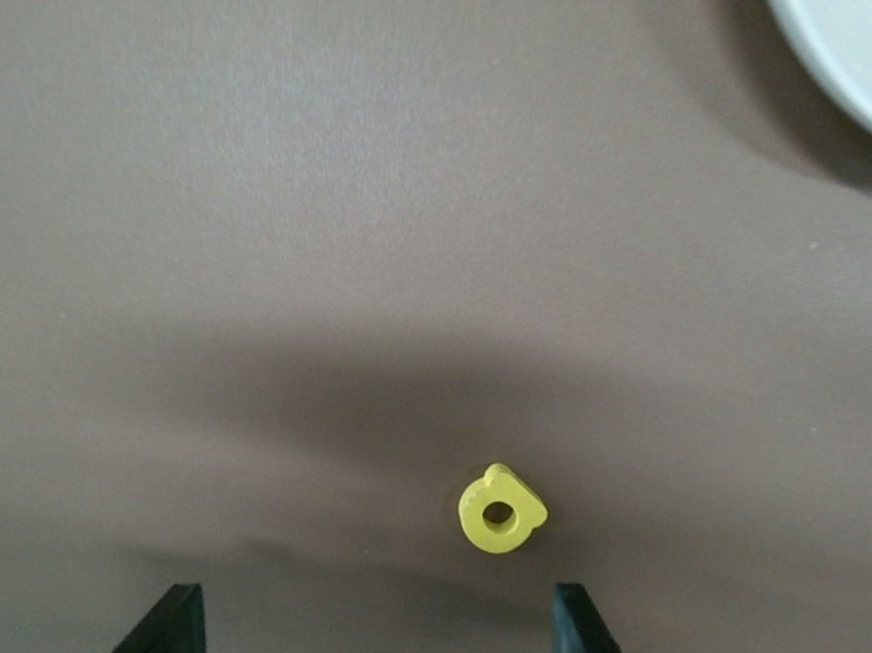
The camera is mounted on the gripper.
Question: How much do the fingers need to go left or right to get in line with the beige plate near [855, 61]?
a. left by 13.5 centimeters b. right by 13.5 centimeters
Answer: b

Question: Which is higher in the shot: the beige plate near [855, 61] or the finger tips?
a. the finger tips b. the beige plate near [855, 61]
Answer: b

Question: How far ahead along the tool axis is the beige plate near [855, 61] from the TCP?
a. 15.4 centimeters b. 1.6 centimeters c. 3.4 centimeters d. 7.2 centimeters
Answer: b

